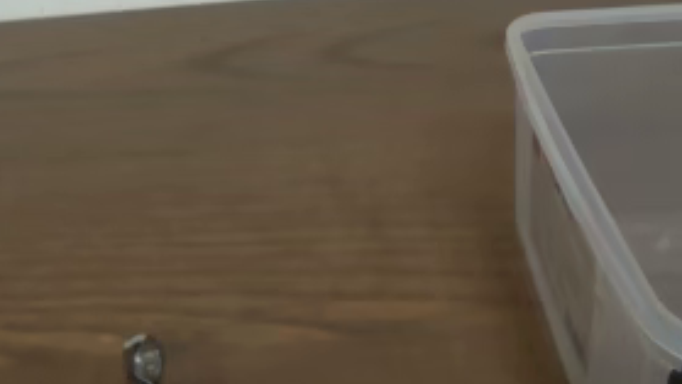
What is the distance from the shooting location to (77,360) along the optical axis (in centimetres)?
32.4

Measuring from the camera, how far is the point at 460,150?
43.4 centimetres

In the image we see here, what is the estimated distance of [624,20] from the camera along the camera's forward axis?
1.069 feet

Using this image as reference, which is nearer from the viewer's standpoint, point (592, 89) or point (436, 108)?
point (592, 89)

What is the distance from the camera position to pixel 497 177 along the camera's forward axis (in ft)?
1.360

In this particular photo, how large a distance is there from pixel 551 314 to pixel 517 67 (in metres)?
0.100

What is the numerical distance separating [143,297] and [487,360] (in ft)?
0.489

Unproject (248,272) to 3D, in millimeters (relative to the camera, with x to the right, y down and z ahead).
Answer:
(-43, 36, 362)

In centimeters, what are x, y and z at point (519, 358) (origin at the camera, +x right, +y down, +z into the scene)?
(6.8, 6.3, 32.0)

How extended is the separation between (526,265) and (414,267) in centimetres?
4.9

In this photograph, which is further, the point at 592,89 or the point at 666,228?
the point at 666,228

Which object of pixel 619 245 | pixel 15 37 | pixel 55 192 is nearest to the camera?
pixel 619 245

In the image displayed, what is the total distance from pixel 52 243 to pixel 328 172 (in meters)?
0.145

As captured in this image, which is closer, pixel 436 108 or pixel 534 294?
pixel 534 294

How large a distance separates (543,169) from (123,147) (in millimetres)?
256

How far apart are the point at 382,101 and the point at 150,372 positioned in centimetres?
22.9

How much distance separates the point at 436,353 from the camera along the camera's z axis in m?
0.324

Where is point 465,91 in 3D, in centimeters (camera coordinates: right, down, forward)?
(7.5, -6.2, 48.5)

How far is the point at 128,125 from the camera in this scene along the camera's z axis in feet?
1.535

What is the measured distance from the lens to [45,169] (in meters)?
0.435

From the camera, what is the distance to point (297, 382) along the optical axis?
313 millimetres

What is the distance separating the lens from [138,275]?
14.29 inches

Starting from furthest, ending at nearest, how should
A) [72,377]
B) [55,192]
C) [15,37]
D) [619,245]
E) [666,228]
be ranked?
[15,37], [55,192], [666,228], [72,377], [619,245]
